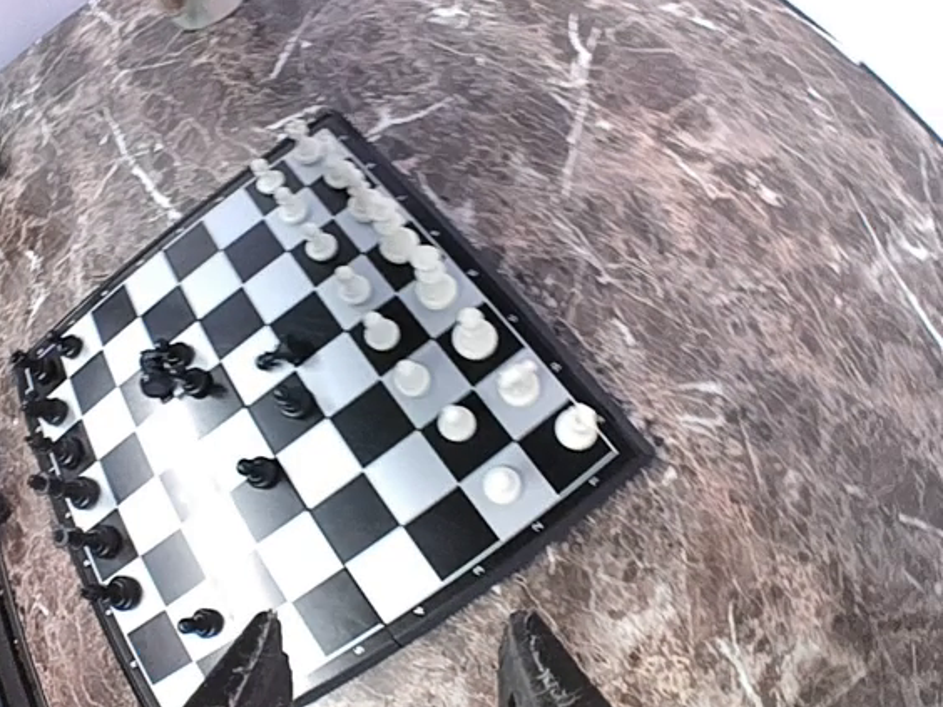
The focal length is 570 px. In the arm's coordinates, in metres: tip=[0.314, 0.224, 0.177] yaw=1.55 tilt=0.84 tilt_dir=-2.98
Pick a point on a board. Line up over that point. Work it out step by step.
Board: pixel (380, 535)
Going straight down, the gripper lands at: (467, 595)
Error right in the image ~ -0.040 m
Error up in the image ~ 0.028 m
Image right, in the arm's axes = (cos(yaw), sin(yaw)) = (cos(1.55), sin(1.55)) = (0.021, 1.000)
Image up, in the arm's axes = (-sin(yaw), cos(yaw)) = (-1.000, 0.021)
Move = error right * image right + error up * image up = -0.040 * (0.021, 1.000) + 0.028 * (-1.000, 0.021) = (-0.029, -0.039) m
New position = tip + move = (0.314, 0.224) + (-0.029, -0.039) = (0.285, 0.185) m
Length of the move = sqrt((-0.029)**2 + (-0.039)**2) = 0.049 m
Already lined up (within 0.02 m)? 0.049 >= 0.02, so no
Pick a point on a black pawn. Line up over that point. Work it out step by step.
Black pawn: pixel (204, 624)
Going straight down, the gripper lands at: (467, 595)
Error right in the image ~ -0.126 m
Error up in the image ~ -0.018 m
Image right, in the arm's axes = (cos(yaw), sin(yaw)) = (cos(1.55), sin(1.55)) = (0.021, 1.000)
Image up, in the arm's axes = (-sin(yaw), cos(yaw)) = (-1.000, 0.021)
Move = error right * image right + error up * image up = -0.126 * (0.021, 1.000) + (-0.018) * (-1.000, 0.021) = (0.015, -0.126) m
New position = tip + move = (0.314, 0.224) + (0.015, -0.126) = (0.329, 0.098) m
Length of the move = sqrt(0.015**2 + (-0.126)**2) = 0.127 m
Already lined up (within 0.02 m)? 0.127 >= 0.02, so no
